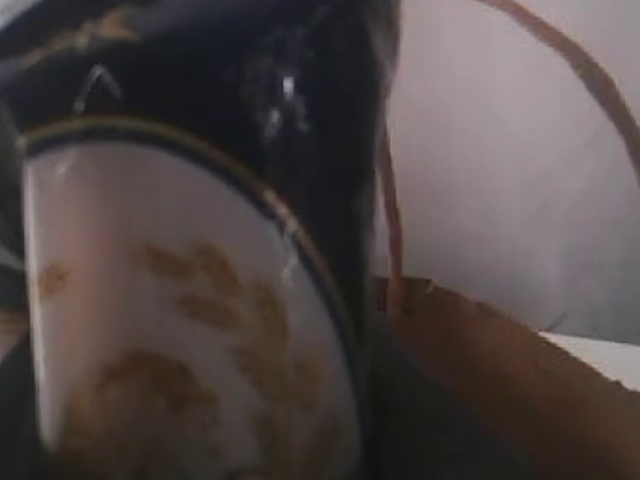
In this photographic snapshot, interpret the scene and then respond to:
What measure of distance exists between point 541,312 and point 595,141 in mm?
141

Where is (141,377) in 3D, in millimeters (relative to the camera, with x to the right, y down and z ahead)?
(-14, 11, 74)

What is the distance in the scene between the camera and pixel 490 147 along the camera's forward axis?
0.56m

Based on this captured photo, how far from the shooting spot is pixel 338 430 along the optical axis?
81 millimetres

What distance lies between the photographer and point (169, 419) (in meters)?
0.07

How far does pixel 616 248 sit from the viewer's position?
585mm

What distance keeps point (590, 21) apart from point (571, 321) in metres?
0.22

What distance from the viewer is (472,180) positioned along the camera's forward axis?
0.59 metres

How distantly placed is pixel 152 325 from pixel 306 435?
1.6 centimetres

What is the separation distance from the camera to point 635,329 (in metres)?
0.62

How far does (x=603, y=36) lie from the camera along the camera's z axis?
487 mm

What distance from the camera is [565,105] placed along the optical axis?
52.7cm

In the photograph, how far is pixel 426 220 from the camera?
61.9 centimetres

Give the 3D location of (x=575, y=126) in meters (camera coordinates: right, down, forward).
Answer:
(0.141, -0.064, 0.535)

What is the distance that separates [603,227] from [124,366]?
0.54 meters

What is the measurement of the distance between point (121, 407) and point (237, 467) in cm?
1.0

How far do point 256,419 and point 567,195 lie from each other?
518 millimetres

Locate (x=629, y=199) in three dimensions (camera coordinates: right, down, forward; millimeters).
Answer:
(175, -25, 559)
